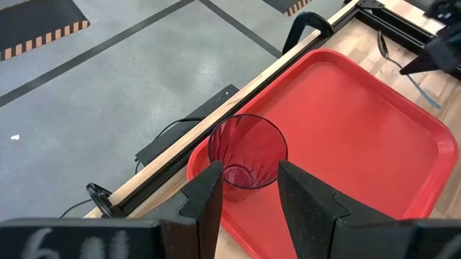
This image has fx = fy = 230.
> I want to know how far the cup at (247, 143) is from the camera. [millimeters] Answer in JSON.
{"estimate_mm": 338}
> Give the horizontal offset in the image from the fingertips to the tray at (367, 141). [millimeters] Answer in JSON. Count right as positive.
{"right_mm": 262}
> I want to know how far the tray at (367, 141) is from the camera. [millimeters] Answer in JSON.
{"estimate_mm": 467}
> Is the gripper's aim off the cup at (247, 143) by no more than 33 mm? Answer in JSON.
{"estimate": false}
